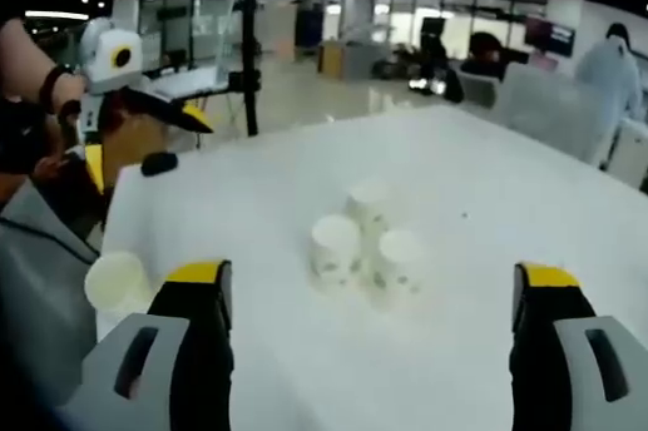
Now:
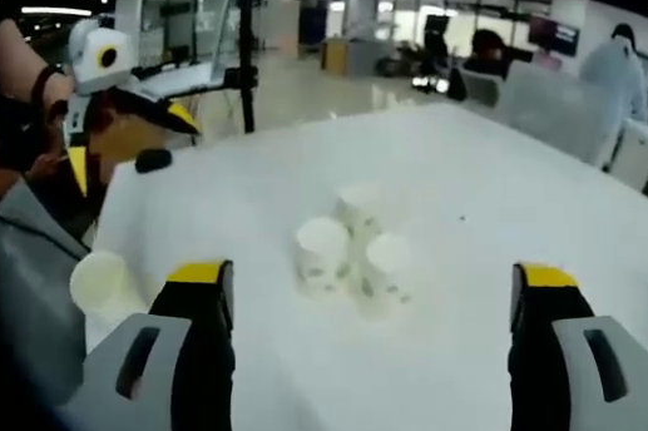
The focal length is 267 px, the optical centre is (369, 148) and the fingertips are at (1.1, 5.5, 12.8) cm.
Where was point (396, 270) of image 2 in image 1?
[406, 264]
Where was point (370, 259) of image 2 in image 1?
[383, 253]
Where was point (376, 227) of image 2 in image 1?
[384, 224]
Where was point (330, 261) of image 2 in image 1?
[343, 256]
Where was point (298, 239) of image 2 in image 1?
[313, 236]
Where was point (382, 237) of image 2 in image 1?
[389, 234]
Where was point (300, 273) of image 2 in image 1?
[314, 269]
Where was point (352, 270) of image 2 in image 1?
[363, 265]
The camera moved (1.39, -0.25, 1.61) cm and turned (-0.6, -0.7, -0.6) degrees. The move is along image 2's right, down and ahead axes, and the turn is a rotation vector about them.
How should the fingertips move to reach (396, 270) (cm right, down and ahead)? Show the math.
In image 1: (406, 264)
Lens distortion: too large to triangulate
Depth ≈ 21.8 cm
Right of the camera ≈ 2.3 cm
Down from the camera ≈ 10.8 cm
From the fingertips = (right, down, depth) - fingertips = (2.3, 10.8, 21.8) - (1.1, 5.5, 12.8) = (1.2, 5.3, 9.0) cm
Would closing now pinch that exact spot? no
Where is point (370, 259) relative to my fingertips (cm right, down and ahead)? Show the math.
In image 1: (383, 253)
Lens distortion: too large to triangulate
Depth ≈ 22.4 cm
Right of the camera ≈ 0.1 cm
Down from the camera ≈ 9.9 cm
From the fingertips = (right, down, depth) - fingertips = (0.1, 9.9, 22.4) - (1.1, 5.5, 12.8) = (-1.0, 4.4, 9.6) cm
Would closing now pinch that exact spot? no
